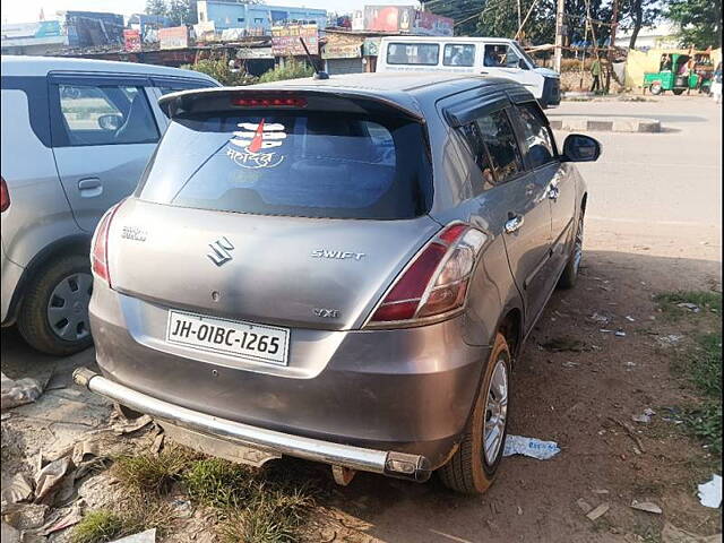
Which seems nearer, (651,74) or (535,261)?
(535,261)

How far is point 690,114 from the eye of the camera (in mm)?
15961

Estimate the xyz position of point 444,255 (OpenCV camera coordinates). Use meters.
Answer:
(0.28, -0.06, 2.09)

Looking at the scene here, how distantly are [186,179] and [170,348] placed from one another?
2.38 feet

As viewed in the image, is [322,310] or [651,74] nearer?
[322,310]

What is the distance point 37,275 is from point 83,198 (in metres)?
0.54

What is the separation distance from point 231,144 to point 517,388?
214cm

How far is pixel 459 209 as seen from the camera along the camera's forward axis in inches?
91.4

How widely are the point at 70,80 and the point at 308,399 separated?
2993mm

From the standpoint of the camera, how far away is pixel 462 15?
748 cm

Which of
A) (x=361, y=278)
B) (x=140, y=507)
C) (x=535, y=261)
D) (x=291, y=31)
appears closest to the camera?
(x=361, y=278)

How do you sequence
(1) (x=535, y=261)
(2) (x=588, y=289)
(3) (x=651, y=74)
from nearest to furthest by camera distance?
(1) (x=535, y=261) → (2) (x=588, y=289) → (3) (x=651, y=74)

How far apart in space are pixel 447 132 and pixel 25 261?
2.46 metres

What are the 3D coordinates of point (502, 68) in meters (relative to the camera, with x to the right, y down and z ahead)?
(3.90, -5.63, 16.67)

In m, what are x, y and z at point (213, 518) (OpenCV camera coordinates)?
(-0.61, 1.02, 2.47)

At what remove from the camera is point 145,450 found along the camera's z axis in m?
2.93

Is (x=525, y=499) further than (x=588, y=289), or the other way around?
(x=588, y=289)

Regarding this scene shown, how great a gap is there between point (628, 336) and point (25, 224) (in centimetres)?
385

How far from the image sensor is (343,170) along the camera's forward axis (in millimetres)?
2316

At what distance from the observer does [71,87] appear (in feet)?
12.7

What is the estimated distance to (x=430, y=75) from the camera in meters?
3.19

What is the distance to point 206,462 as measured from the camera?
2738mm

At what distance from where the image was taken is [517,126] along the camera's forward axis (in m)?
3.48
